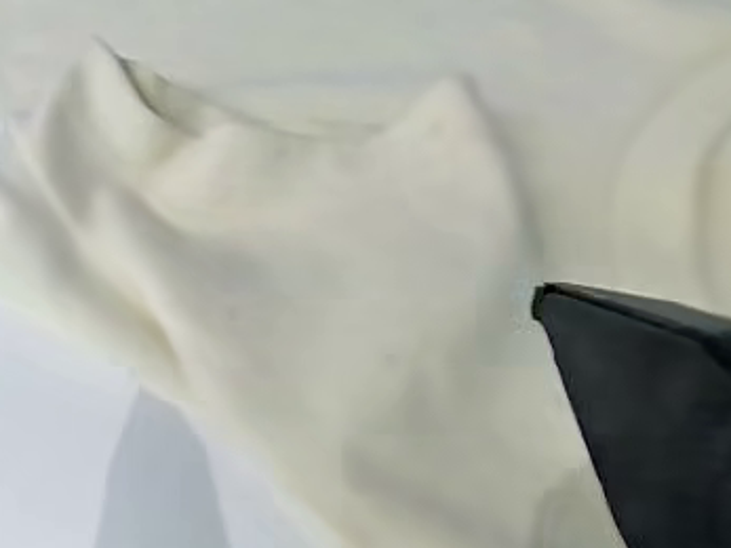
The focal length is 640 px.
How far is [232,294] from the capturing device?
0.152m

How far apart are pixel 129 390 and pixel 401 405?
2.43 inches

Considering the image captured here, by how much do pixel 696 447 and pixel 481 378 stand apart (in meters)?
0.065

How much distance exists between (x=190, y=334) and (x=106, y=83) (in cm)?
11.2

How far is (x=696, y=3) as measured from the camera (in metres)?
0.205

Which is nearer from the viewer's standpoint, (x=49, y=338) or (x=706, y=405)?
(x=706, y=405)

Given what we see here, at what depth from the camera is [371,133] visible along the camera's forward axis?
0.183 metres

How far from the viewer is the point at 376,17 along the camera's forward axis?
225 millimetres

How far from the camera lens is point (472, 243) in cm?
15.4

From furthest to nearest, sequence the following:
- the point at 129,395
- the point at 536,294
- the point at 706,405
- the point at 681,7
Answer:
the point at 681,7 > the point at 129,395 > the point at 536,294 > the point at 706,405

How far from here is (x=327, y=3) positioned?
0.771ft

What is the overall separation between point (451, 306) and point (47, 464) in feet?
0.311

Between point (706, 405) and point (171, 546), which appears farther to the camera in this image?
point (171, 546)

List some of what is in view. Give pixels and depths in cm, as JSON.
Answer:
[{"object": "folded sleeve", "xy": [298, 203], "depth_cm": 16.9}]

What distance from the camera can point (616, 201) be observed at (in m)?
0.163

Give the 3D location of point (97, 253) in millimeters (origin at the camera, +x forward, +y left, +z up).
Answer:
(164, 72, 6)

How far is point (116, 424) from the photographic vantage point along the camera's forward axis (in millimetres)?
134

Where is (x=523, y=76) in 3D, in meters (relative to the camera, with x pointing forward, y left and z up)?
(0.194, -0.044, 0.056)
